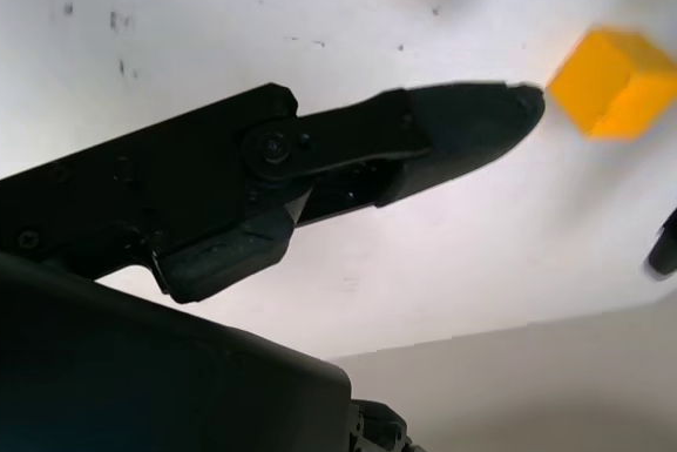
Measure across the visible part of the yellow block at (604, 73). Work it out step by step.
Actual size ≈ 6.8 cm
Endpoints: (577, 46), (652, 122)
Size in the image = √((652 − 577)² + (122 − 46)²) = 107 px
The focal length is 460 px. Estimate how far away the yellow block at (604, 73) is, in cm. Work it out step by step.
Distance = focal length × actual size ÷ size in the image = 460 × 6.8 ÷ 107 = 29.2 cm
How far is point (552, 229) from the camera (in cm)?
50.5
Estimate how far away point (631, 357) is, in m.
0.841
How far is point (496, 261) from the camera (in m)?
0.535
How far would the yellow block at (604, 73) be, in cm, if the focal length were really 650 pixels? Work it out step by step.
Distance = focal length × actual size ÷ size in the image = 650 × 6.8 ÷ 107 = 41.3 cm
